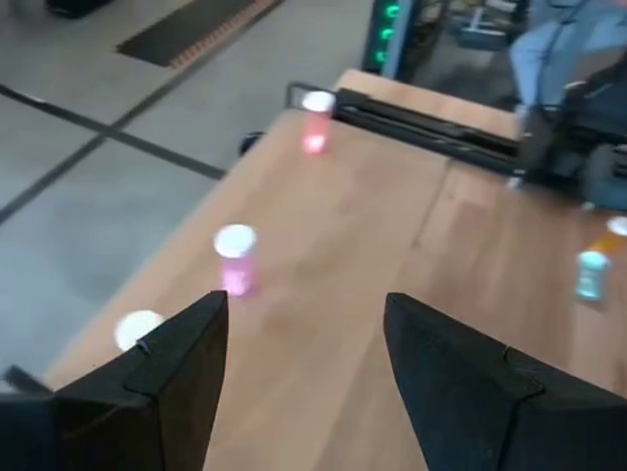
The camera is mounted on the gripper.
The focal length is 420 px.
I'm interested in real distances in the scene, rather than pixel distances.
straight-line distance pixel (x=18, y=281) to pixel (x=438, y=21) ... 2.6 m.
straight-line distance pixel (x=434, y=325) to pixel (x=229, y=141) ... 2.0 m.
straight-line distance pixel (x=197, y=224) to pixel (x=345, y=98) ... 0.5 m.
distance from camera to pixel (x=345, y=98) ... 0.8 m.
